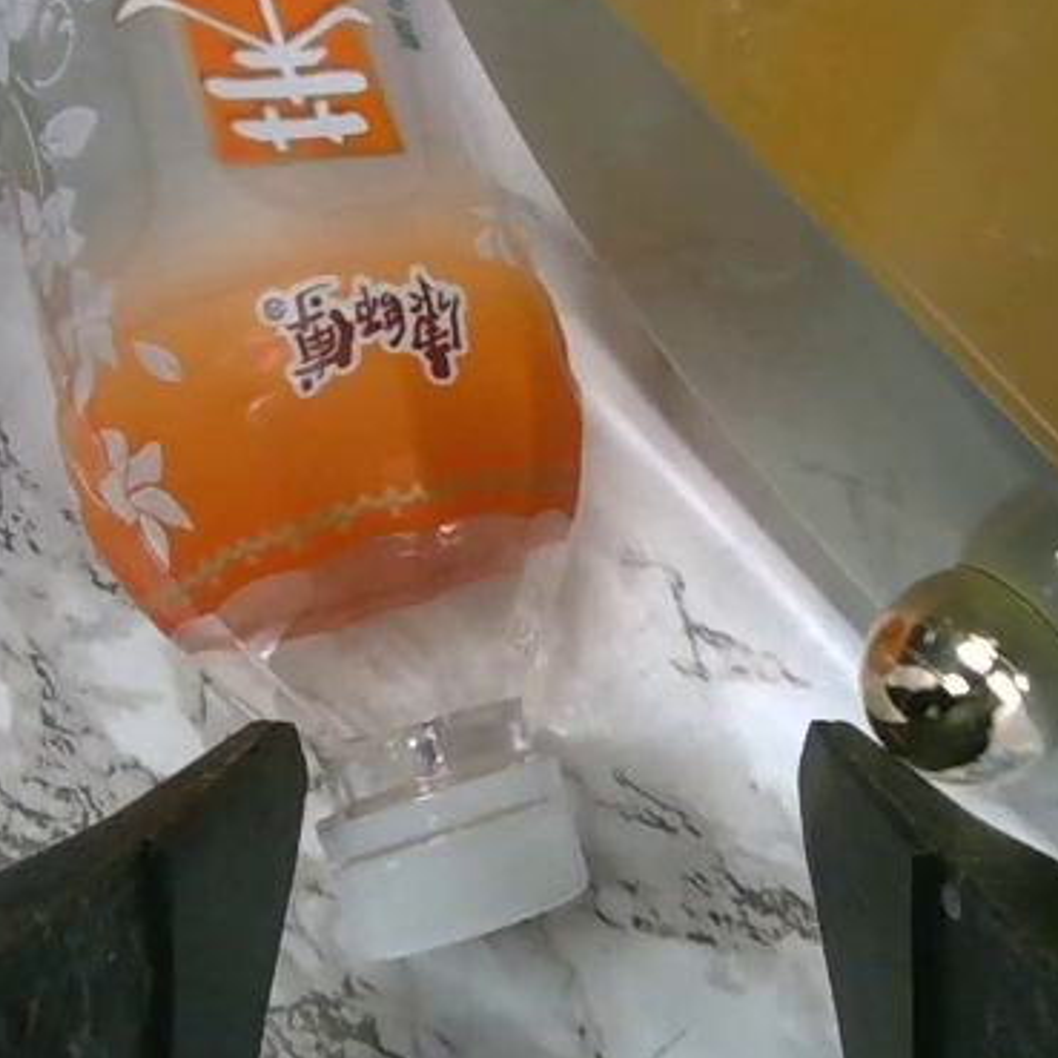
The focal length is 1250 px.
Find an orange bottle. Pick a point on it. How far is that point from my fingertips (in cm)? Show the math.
Where the fingertips would meet: pixel (545, 744), depth: about 14.9 cm
Orange bottle: pixel (302, 325), depth: about 12.2 cm
Forward = object depth - fingertip depth = 12.2 - 14.9 = -2.7 cm
Right of the fingertips: about -2.3 cm
Down from the fingertips: about -4.4 cm
Total distance = sqrt(forward^2 + right^2 + down^2) = sqrt((-2.7)^2 + (-2.3)^2 + (-4.4)^2) = 5.7 cm
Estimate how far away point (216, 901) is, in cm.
11.4
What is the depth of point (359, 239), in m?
0.125
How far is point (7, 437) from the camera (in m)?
0.196
